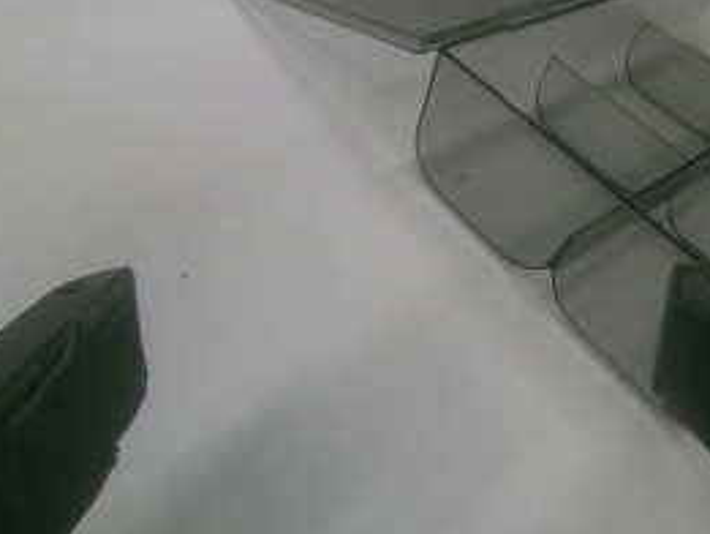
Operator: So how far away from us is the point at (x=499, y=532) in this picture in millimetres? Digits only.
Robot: 135
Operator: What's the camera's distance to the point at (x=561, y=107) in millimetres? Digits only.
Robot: 214
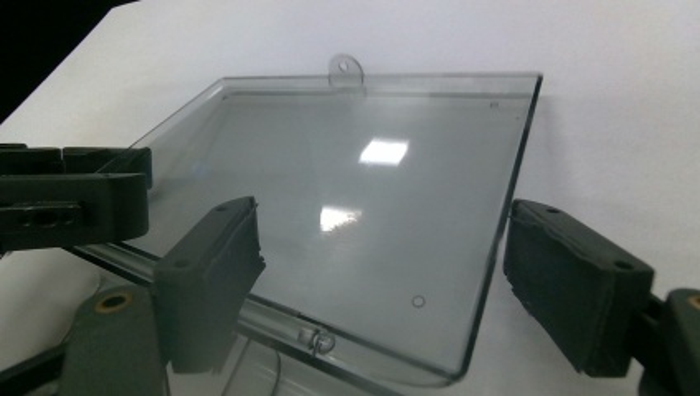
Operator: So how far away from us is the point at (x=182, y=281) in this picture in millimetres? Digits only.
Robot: 62
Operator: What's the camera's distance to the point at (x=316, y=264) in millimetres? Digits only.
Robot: 143
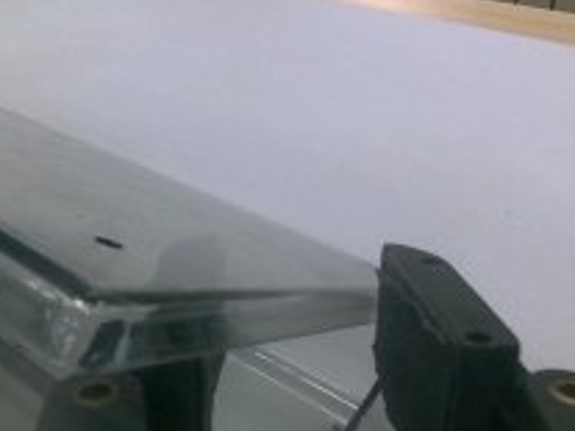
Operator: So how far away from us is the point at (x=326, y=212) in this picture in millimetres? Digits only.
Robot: 256
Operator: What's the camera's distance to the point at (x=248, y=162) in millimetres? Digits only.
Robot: 286
